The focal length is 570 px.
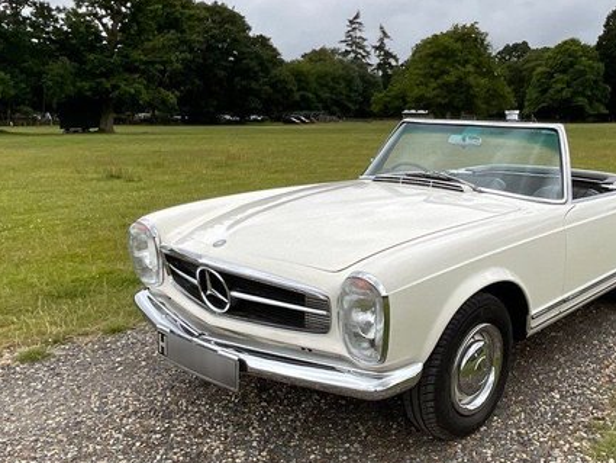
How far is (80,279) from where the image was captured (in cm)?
597

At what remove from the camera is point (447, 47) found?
4860 centimetres

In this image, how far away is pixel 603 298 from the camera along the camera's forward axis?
4.77 m

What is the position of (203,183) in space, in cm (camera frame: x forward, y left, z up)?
(1335, 219, 102)

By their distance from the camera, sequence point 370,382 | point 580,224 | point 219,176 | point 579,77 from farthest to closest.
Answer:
point 579,77, point 219,176, point 580,224, point 370,382

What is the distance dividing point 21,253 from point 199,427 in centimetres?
487

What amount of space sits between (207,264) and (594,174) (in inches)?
146

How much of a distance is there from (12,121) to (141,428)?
67.7 m

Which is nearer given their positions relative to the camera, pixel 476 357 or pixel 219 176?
pixel 476 357

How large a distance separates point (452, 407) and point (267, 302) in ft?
3.34

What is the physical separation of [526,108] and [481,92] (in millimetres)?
23542

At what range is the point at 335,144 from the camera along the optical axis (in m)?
28.3

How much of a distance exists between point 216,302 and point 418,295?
1.05 m

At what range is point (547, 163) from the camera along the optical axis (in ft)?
12.2

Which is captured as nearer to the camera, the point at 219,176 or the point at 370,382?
the point at 370,382

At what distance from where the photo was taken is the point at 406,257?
7.87 feet

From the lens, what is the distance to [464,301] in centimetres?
256

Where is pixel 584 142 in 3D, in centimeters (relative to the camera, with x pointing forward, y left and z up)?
(2733, -1399, 452)

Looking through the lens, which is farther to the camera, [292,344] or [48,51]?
[48,51]

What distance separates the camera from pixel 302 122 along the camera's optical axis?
2772 inches

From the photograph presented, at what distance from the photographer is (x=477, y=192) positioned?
3.60 m

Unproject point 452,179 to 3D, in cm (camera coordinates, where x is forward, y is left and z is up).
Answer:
(379, -99, 35)

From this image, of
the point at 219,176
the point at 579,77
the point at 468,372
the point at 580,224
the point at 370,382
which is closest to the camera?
the point at 370,382
